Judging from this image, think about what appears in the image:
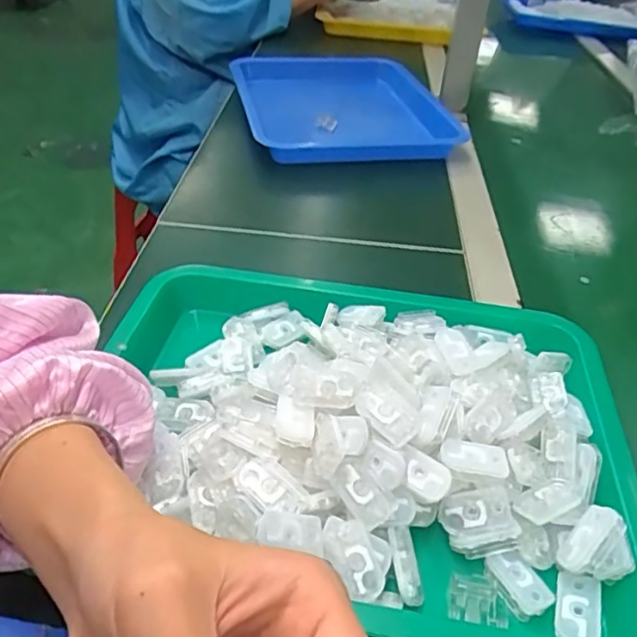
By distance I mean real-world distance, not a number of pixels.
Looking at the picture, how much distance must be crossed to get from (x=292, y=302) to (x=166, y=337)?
4.08 inches

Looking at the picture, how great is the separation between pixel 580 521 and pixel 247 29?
1.02 m

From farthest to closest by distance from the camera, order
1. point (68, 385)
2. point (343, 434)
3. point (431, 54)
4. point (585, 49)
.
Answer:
point (585, 49), point (431, 54), point (343, 434), point (68, 385)

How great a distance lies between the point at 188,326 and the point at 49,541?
0.27m

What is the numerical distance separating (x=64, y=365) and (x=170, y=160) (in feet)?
3.44

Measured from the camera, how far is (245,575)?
172 millimetres

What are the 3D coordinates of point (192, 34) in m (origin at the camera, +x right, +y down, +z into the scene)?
(-0.226, -0.509, 1.100)

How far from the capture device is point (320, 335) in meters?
0.43

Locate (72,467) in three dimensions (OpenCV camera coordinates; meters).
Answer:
(-0.096, 0.058, 0.240)

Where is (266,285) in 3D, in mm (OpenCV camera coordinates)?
(-40, -25, 470)

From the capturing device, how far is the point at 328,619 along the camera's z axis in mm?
164

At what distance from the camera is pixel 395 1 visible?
4.070 feet

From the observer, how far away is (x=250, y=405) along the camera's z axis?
366 millimetres

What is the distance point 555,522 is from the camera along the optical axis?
0.33 m

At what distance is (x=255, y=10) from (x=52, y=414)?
98.4cm

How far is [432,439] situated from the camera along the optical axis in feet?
1.12

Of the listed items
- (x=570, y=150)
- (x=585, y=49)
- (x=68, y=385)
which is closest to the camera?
(x=68, y=385)

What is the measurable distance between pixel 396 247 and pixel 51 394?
0.39m

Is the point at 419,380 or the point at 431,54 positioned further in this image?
the point at 431,54

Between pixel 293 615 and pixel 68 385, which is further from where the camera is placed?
pixel 68 385

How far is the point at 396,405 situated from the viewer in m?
0.34

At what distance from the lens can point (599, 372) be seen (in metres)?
0.42

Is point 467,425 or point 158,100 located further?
point 158,100
